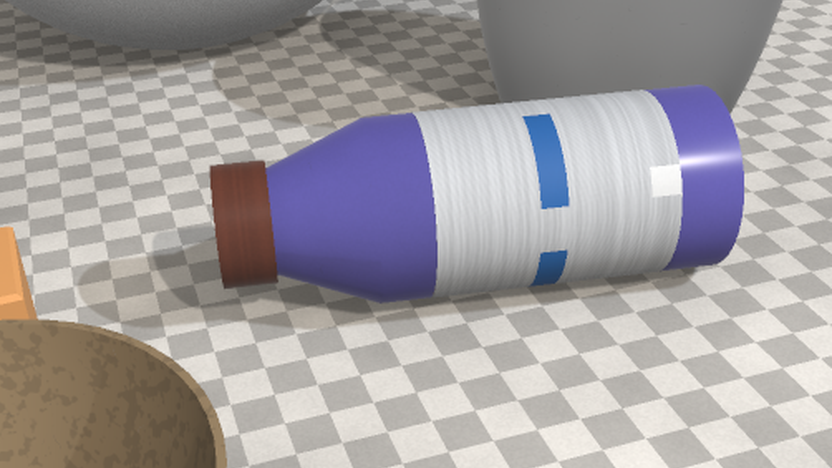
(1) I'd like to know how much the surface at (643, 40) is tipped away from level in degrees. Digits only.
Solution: 82
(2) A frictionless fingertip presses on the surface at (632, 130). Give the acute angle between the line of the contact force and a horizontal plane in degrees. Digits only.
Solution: 63
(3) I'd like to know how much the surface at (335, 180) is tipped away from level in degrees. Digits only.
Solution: 40
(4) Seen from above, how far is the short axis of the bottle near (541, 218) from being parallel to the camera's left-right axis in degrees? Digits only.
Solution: 80
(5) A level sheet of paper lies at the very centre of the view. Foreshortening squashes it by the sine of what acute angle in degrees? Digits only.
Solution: 32
